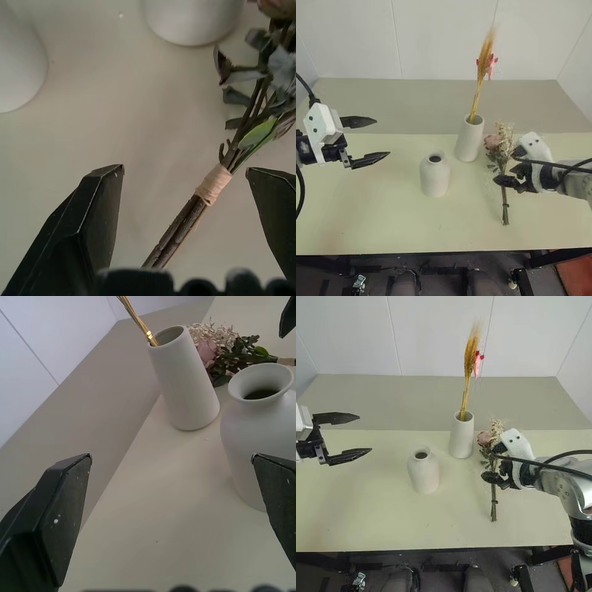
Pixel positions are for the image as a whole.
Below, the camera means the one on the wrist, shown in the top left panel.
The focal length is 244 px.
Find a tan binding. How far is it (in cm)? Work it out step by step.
Position in the image: (213, 184)
Edge pixels: (201, 199), (226, 169)
Size in pixels = √((226 − 201)² + (199 − 169)²) = 39 px
Real size ≈ 2.3 cm
Distance = focal length × real size / size in pixels = 244 × 2.3 / 39 = 14.4 cm
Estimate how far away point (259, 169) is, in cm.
9.6
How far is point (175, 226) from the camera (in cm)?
13.7
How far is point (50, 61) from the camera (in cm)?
21.3
